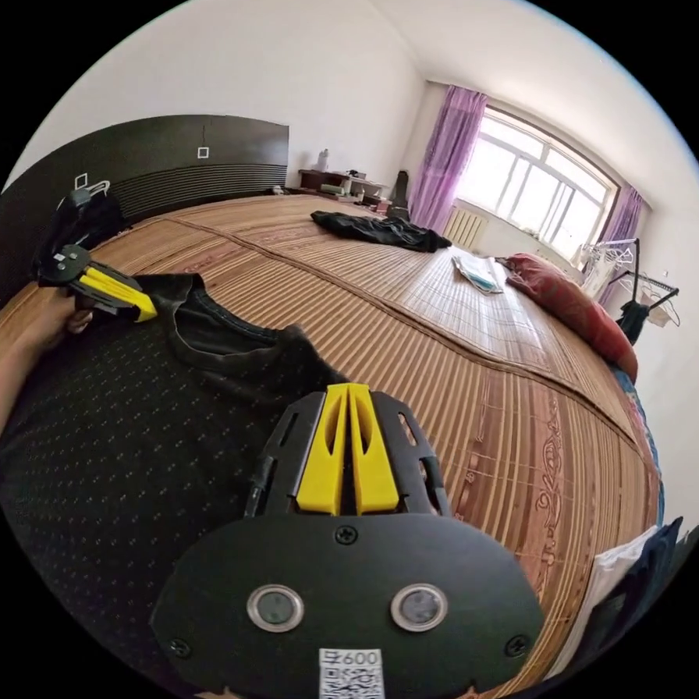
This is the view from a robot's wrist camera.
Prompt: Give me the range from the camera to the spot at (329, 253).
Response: 504 mm

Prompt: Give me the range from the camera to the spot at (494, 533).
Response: 131 mm

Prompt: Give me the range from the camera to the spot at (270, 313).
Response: 297 mm

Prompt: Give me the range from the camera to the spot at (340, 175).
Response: 1511 mm

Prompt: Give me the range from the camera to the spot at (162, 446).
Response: 136 mm

